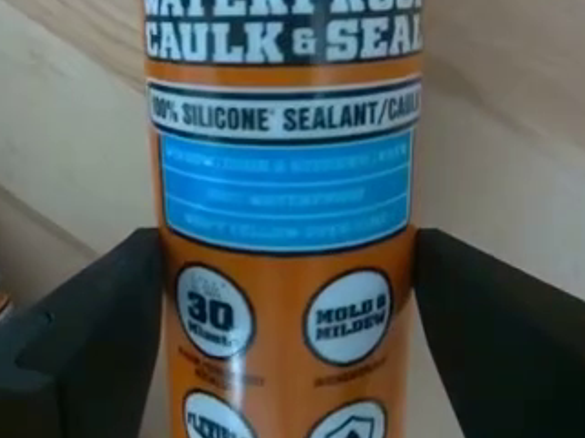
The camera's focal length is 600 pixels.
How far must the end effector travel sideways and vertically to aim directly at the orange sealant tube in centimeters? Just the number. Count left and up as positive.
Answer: +0.4, +2.5
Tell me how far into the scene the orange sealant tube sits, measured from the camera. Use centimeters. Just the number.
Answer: 8.2
